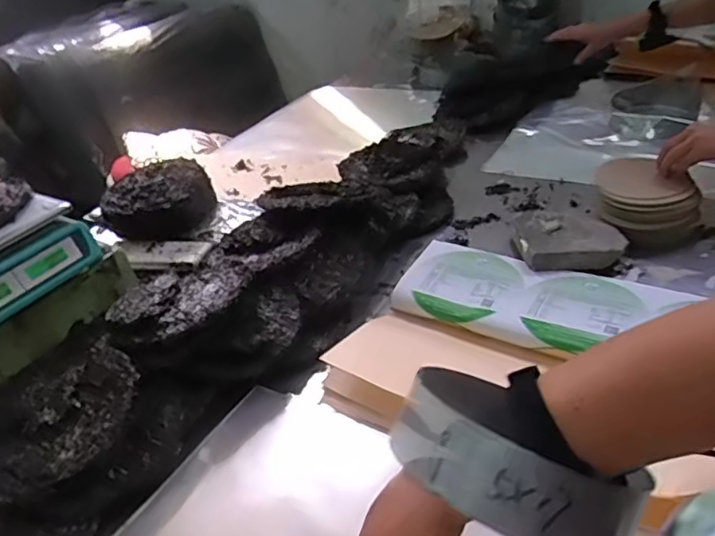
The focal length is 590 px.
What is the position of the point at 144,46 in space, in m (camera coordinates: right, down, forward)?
(-0.799, -0.832, 2.222)

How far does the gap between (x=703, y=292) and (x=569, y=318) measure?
8.10 inches

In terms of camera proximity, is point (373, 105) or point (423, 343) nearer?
point (423, 343)

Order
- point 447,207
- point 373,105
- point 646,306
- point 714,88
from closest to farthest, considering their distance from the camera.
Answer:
point 646,306
point 447,207
point 714,88
point 373,105

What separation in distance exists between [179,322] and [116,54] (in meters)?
1.620

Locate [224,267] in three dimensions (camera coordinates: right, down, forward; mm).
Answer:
(-200, -1, 886)

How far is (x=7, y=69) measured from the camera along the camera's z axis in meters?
2.222

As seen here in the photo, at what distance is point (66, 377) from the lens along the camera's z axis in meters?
0.728

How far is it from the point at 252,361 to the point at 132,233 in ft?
1.690

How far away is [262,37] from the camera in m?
2.627

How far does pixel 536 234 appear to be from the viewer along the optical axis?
914mm

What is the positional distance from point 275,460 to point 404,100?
3.894 ft

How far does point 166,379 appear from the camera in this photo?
717 mm

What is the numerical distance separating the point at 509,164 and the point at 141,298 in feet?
2.654

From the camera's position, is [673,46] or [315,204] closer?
[315,204]

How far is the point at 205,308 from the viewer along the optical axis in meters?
0.781

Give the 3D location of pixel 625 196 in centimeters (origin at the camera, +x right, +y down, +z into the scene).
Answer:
(41.5, -11.0, 91.7)

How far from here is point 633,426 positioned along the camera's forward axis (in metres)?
0.325

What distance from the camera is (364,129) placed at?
4.978 feet

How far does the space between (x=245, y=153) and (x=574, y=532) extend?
51.45 inches

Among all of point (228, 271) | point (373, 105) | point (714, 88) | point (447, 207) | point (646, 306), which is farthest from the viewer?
point (373, 105)

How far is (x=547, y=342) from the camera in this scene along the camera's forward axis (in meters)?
0.750

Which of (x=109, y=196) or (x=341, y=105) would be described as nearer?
(x=109, y=196)
